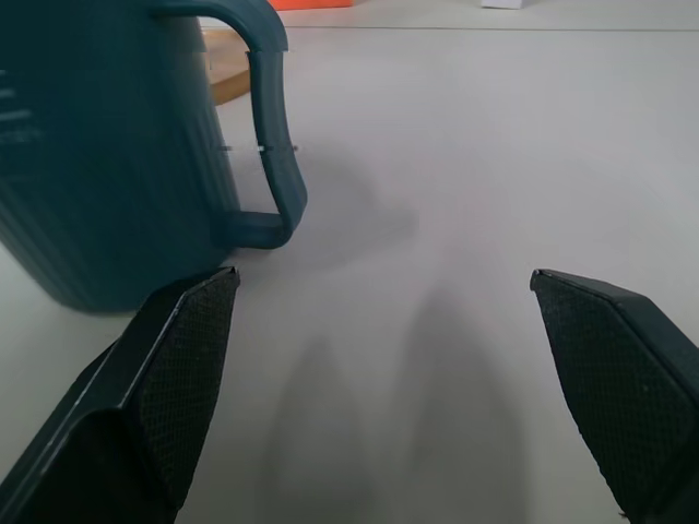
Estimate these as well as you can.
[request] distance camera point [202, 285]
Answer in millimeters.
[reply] 81 millimeters.
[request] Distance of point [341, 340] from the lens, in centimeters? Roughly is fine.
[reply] 13 centimeters.
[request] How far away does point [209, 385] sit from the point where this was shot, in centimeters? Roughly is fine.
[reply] 8 centimeters.
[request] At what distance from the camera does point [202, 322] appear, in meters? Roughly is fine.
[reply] 0.08 meters.
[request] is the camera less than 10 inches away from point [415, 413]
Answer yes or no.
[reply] Yes.
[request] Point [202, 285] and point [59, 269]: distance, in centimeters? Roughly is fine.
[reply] 8 centimeters.
